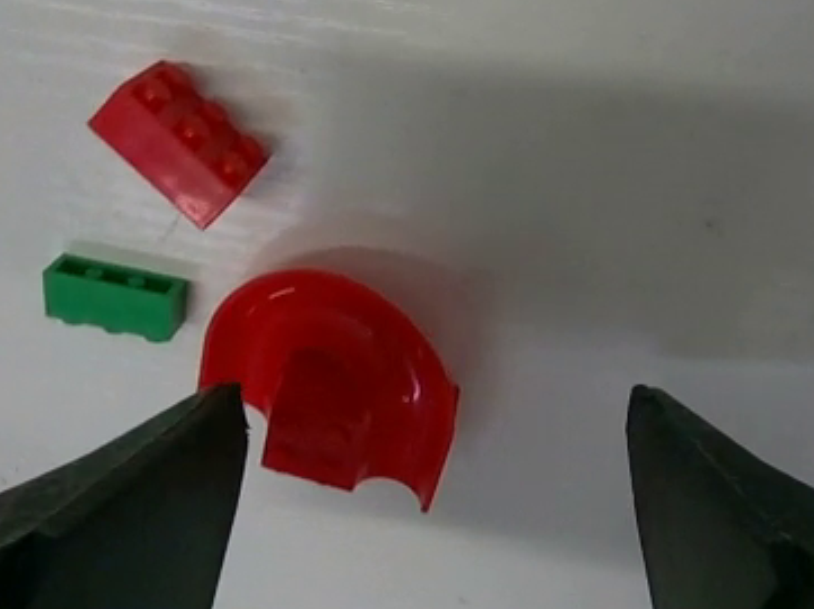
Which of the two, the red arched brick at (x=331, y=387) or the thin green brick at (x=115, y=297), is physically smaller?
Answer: the thin green brick
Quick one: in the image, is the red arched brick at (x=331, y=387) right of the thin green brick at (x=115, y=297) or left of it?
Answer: right
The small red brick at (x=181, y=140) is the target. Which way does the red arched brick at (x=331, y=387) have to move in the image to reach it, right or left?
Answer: left
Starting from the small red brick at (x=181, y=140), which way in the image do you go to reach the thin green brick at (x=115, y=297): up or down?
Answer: down
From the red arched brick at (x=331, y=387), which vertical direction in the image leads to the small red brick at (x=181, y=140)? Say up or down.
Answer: up
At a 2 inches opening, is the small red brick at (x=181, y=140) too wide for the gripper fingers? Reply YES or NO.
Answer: NO
